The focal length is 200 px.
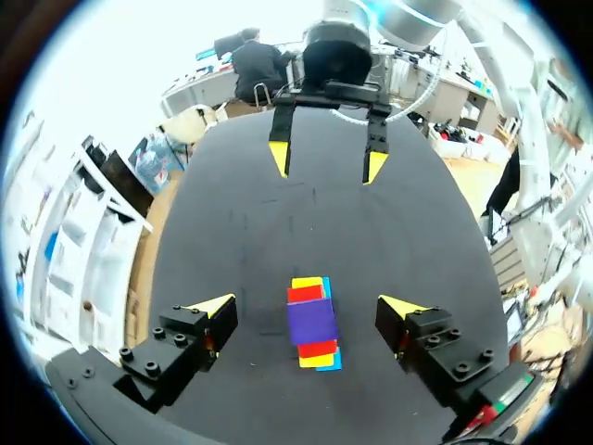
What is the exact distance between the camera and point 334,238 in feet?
1.026

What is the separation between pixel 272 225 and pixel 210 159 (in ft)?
0.980

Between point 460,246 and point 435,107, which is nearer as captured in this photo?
point 460,246

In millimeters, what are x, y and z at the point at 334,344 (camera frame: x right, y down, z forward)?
(24, 99, 141)

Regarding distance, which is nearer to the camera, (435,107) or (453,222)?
(453,222)

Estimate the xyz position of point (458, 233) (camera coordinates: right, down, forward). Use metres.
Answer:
(0.291, 0.013, 0.289)

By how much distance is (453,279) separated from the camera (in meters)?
0.249

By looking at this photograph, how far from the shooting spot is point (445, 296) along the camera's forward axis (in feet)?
0.780

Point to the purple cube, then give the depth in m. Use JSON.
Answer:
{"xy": [312, 321], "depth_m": 0.144}

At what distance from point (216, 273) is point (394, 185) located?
0.371m

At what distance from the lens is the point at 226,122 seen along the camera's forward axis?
0.575 meters

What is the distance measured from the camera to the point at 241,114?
214.2 centimetres

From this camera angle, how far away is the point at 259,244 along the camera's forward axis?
32.0 cm

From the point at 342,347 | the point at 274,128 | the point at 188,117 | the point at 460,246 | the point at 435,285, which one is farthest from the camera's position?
the point at 188,117

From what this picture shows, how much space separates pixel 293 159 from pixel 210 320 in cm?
39.8

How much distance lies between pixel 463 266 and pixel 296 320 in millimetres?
307

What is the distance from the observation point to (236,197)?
380 millimetres

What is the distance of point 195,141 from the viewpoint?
1.348m
